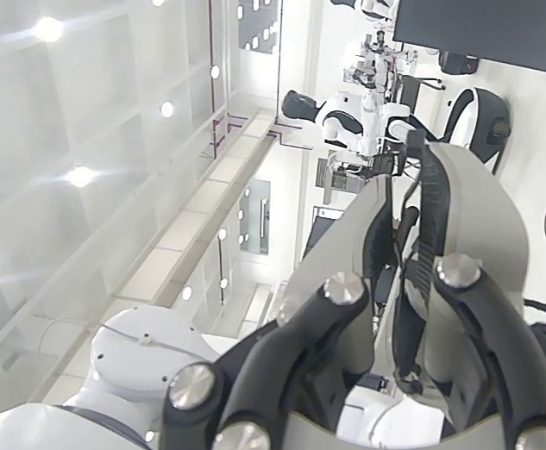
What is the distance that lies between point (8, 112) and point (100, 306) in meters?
2.731

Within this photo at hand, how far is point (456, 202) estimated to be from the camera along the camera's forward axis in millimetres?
100

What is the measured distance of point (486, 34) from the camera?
1.339 m

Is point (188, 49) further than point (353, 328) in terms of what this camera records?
Yes

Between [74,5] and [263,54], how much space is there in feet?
9.800

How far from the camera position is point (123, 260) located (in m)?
6.419

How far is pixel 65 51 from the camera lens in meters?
4.843

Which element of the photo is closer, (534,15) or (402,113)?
(534,15)

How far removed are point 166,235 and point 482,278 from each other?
22.302ft

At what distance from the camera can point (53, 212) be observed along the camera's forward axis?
5.274 m

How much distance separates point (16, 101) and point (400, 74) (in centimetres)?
403.3

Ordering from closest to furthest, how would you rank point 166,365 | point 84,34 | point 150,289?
point 166,365, point 84,34, point 150,289

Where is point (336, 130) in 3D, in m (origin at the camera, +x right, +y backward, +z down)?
(0.524, -3.159, -0.731)

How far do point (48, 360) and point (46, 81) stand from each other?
3162 millimetres

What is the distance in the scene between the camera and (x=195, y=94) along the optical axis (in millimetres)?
6994

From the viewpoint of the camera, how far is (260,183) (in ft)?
23.312

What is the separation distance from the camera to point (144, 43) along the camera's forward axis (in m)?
5.784

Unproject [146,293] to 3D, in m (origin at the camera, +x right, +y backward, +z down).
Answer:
(-1.580, -6.198, 0.893)

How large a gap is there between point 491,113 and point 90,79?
458.7 centimetres

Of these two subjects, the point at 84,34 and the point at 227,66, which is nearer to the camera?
the point at 84,34

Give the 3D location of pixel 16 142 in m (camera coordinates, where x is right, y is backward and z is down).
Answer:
(-2.472, -4.676, -0.827)

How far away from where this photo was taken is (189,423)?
79 mm

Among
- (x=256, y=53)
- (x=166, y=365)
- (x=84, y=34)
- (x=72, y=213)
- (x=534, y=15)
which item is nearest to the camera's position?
(x=166, y=365)
